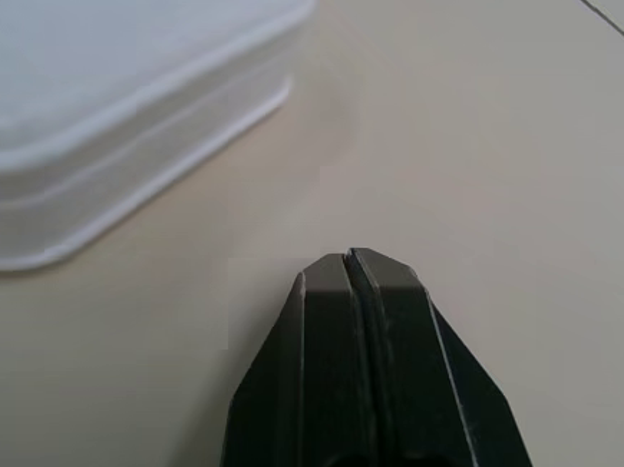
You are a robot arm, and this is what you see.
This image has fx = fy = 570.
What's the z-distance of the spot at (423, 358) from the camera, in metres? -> 0.063
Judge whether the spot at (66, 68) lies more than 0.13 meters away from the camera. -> no
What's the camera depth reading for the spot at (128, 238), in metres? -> 0.097
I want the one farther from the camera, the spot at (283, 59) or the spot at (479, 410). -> spot at (283, 59)
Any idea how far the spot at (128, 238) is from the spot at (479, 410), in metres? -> 0.064
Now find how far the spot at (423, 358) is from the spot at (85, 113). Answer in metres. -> 0.055
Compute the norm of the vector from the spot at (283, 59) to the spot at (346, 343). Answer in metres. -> 0.066
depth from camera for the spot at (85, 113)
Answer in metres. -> 0.077
